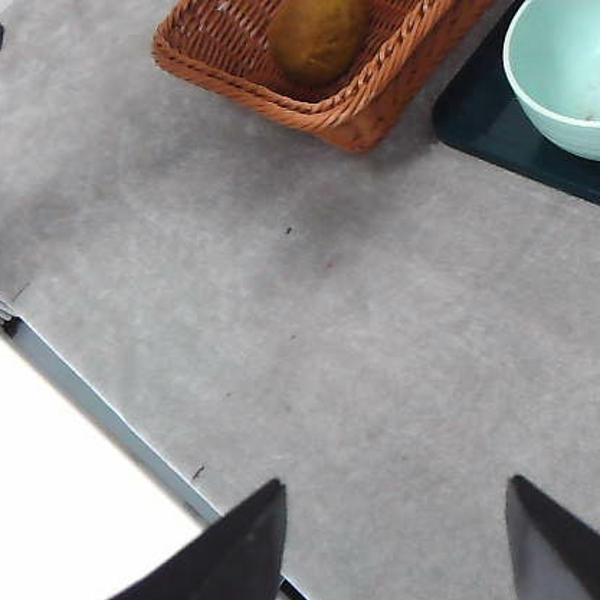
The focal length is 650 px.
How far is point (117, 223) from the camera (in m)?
0.468
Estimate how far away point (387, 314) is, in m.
0.361
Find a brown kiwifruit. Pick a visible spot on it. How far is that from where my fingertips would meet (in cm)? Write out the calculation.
Where the fingertips would meet: at (397, 498), depth ≈ 12.3 cm
Brown kiwifruit: at (317, 35), depth ≈ 41.4 cm
Forward = object depth - fingertip depth = 41.4 - 12.3 = 29.1 cm
Right of the fingertips ≈ -4.9 cm
Down from the fingertips ≈ -22.6 cm
Straight-line distance = √(forward² + right² + down²) = √(29.1² + (-4.9)² + (-22.6)²) = 37.2 cm
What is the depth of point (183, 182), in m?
0.465
